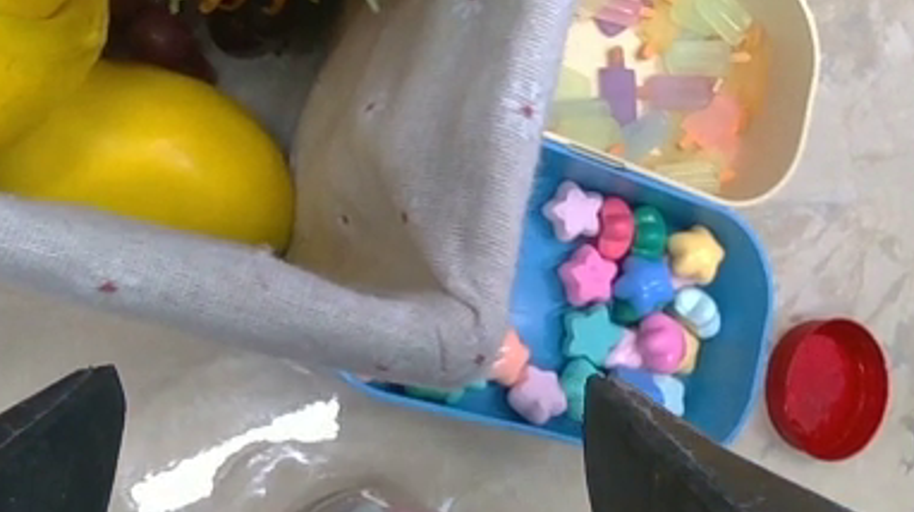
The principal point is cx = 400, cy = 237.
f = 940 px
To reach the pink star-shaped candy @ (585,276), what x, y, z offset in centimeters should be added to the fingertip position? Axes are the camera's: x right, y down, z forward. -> 8.0, -0.9, 21.4
